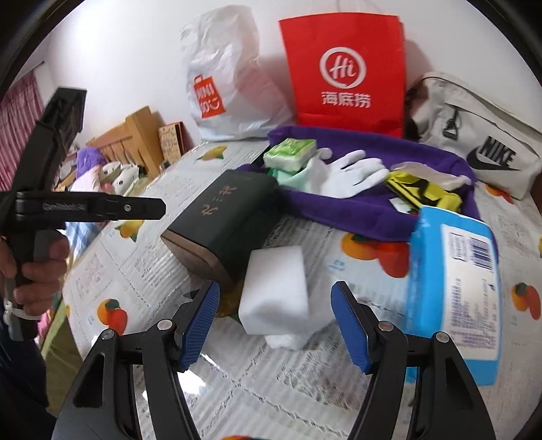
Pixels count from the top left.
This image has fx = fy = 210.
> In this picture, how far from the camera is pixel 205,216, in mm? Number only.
195
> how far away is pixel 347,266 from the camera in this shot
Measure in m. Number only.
0.20
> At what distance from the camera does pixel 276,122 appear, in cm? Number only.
41
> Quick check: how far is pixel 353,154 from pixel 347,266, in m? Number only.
0.20
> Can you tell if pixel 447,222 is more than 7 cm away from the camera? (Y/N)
Y
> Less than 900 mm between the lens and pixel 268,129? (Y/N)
Y
